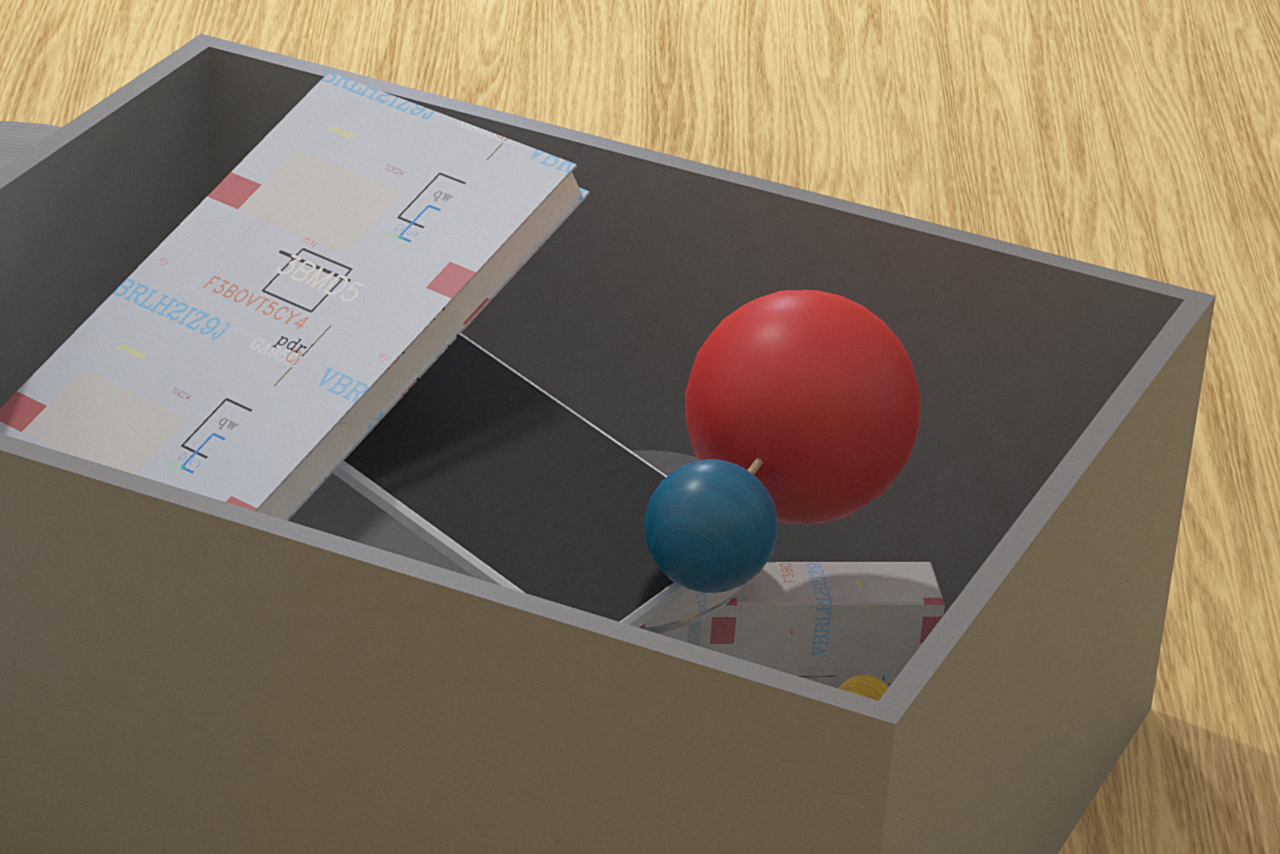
Prompt: Please compute the straight-line distance between the ball at (711, 526) and the book at (298, 300).
Response: 0.18 m

Prompt: Say the depth of the book at (298, 300).
Response: 1.30 m

Prompt: What's the depth to the phone at (516, 488)?
Response: 1.27 m

